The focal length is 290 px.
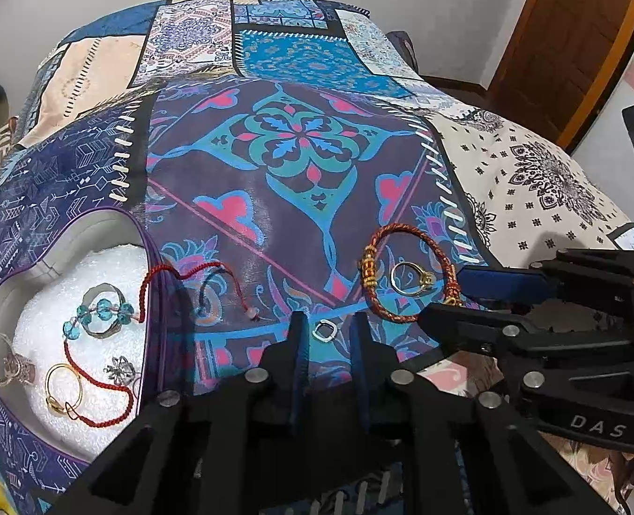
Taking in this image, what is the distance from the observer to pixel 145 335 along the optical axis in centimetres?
7.4

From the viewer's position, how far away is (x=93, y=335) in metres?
0.08

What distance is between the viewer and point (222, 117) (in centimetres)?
15.5

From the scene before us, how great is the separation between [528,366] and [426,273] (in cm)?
8.5

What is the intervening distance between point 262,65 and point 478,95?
2007 mm

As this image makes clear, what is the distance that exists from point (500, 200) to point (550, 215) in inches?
1.67

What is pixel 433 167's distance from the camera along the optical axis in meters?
0.18

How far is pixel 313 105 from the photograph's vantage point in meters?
0.18

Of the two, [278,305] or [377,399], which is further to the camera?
[278,305]

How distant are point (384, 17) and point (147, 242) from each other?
1622 millimetres

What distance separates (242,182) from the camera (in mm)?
140

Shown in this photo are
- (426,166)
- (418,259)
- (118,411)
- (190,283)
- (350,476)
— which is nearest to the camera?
(118,411)

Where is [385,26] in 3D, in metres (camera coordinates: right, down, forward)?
(0.345, -1.215, 1.128)

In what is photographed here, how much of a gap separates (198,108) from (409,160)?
14.1 cm

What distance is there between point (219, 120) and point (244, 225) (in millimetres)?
74

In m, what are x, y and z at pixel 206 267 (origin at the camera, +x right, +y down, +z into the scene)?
(-0.051, 0.005, 0.126)

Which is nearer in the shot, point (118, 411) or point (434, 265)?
point (118, 411)

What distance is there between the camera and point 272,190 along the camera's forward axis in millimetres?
141

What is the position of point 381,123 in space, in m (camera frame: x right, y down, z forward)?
(0.045, -0.094, 0.183)

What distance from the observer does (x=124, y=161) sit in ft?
0.45

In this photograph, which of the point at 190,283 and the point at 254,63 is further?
the point at 254,63

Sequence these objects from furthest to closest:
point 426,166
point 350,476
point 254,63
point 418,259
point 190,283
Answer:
point 254,63 > point 426,166 > point 418,259 > point 190,283 > point 350,476

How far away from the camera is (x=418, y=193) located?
166 millimetres
